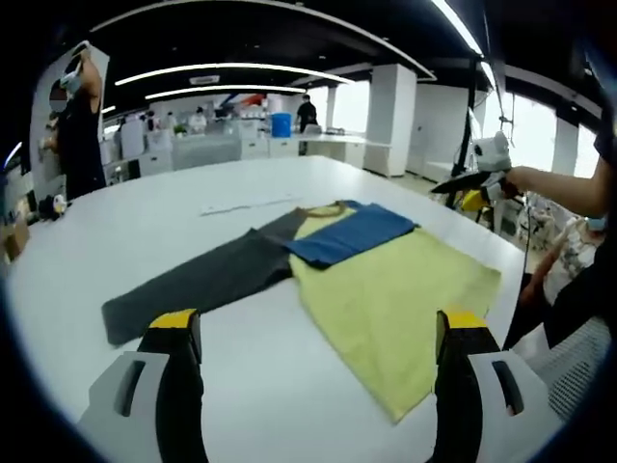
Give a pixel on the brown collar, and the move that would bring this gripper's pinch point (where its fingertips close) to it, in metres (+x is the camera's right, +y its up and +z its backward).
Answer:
(328, 208), offset (0.031, 0.096, -0.380)

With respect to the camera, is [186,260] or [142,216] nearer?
[186,260]

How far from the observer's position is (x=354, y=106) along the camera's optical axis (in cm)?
506.5

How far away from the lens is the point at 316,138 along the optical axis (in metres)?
2.886

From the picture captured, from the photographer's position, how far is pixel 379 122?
4001 millimetres

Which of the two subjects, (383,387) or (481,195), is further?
(481,195)

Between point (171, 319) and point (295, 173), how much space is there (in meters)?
0.769

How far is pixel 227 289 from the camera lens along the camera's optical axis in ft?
0.819

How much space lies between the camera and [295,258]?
320 mm

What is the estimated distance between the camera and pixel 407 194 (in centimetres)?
69.8

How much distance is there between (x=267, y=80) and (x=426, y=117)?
500.9 cm

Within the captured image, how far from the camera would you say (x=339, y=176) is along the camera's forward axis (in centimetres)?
82.3

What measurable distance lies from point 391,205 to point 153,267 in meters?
0.605

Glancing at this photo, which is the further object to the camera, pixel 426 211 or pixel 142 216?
pixel 426 211

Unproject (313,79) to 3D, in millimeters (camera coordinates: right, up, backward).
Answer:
(-101, 4777, -5375)

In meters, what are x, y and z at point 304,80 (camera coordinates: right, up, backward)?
(-0.422, 4.845, -5.496)

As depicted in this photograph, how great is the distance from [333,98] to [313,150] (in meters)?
3.412

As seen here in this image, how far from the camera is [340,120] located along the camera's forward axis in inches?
218.81
